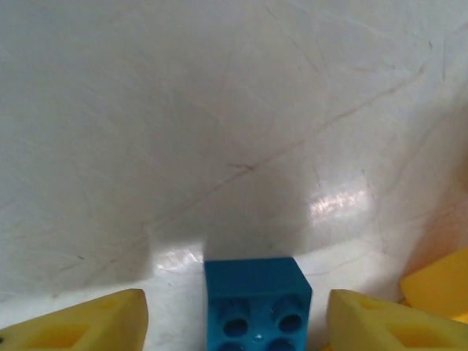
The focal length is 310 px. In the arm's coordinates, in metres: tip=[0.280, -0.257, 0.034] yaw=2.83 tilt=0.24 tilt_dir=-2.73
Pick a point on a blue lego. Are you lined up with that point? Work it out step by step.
Blue lego: pixel (257, 314)
Going straight down, the gripper lands at: (237, 306)
Offset right in the image ≈ 0.006 m
Offset up in the image ≈ -0.002 m
Image right, in the arm's axes = (cos(yaw), sin(yaw)) = (cos(2.83), sin(2.83)) = (-0.952, 0.307)
Image up, in the arm's axes = (-sin(yaw), cos(yaw)) = (-0.307, -0.952)
Move = offset right × image right + offset up × image up = 0.006 × (-0.952, 0.307) + (-0.002) × (-0.307, -0.952) = (-0.005, 0.004) m
Goal = tip + move = (0.280, -0.257) + (-0.005, 0.004) = (0.275, -0.253) m
Distance to move = √((-0.005)² + 0.004²) = 0.006 m
Lined up (within 0.02 m)? 0.006 < 0.02, so yes
